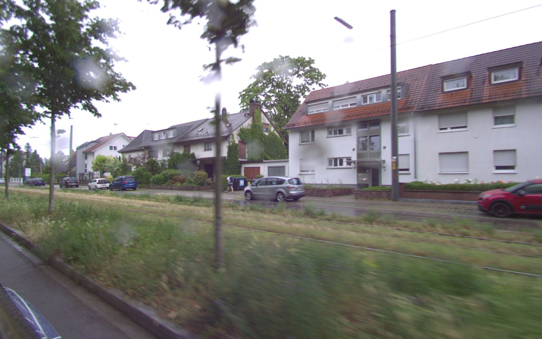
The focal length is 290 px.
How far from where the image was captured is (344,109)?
27243 mm

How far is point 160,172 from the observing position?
4018cm

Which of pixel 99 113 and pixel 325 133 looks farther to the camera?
pixel 325 133

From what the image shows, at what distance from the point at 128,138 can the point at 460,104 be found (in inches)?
2809

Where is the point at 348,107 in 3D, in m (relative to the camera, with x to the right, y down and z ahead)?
(7.02, -5.46, 26.96)

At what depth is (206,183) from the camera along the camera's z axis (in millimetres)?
33048

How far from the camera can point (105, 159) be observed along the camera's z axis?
173 feet

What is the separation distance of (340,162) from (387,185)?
4.62 m

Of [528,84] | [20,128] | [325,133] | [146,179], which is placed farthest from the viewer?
[146,179]

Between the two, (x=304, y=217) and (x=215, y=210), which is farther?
(x=215, y=210)

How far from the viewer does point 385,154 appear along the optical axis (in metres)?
23.7

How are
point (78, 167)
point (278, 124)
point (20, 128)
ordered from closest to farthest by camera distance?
point (20, 128) < point (278, 124) < point (78, 167)

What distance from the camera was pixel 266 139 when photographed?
4022 cm

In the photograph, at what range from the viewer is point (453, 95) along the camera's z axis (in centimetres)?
2126

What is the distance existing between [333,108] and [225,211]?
1785 centimetres

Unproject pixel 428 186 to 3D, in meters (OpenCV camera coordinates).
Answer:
(9.21, 0.97, 17.42)

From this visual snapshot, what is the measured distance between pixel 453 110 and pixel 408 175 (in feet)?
17.4

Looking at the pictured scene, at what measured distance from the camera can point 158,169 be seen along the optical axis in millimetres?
40798

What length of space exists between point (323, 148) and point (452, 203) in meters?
12.6

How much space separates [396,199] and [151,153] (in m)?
40.0

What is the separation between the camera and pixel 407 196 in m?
17.9

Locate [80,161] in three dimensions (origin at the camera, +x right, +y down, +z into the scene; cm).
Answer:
(-4145, -160, 6321)

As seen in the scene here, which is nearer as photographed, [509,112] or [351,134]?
[509,112]
